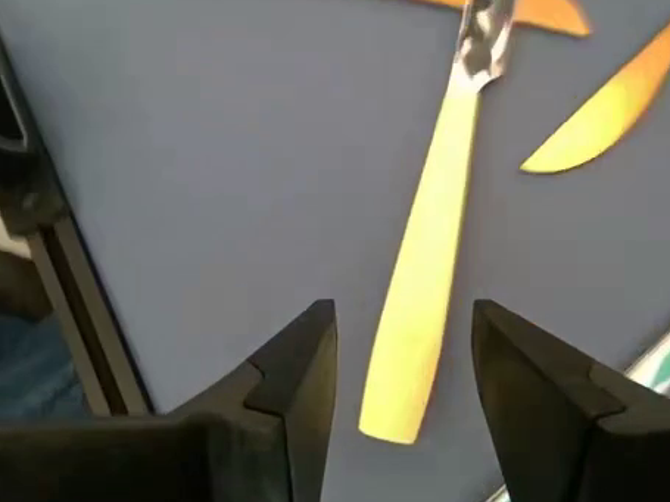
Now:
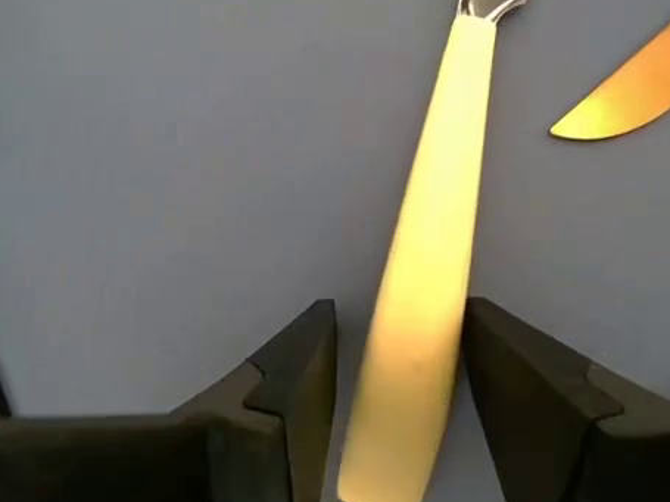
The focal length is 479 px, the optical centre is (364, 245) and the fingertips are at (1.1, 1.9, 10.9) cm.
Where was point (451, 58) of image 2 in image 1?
[443, 120]
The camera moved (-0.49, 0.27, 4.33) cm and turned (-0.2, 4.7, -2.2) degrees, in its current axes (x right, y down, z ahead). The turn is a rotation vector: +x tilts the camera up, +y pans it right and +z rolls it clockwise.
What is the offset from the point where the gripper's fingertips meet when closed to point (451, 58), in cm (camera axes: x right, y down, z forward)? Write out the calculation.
In image 1: (443, 120)
Lens distortion: small
With the camera's turn undone = (443, 120) rotated by (0.2, -4.7, 2.2) degrees = (408, 122)
Disparity in y = 122 − 58 = 64 px
Pixels from centre = 122 − 245 = -123 px
Depth = (focal length × move down − pixels from centre × move ahead) ÷ disparity = (479 × 0.27 − (-123) × 4.33) ÷ 64 = (129.33 − (-532.59)) ÷ 64 = 661.92 ÷ 64 = 10.3 cm
Right of the camera = (x − centre x) × depth ÷ focal length = (451 − 364) × 10.3 ÷ 479 = 1.9 cm
Down from the camera = (y − centre y) × depth ÷ focal length = (58 − 245) × 10.3 ÷ 479 = -4.0 cm
Offset = (right, down, depth) − fingertips = (1.9, -4.0, 10.3) − (1.1, 1.9, 10.9) = (0.8, -5.9, -0.6) cm
Would closing now pinch that exact spot? no
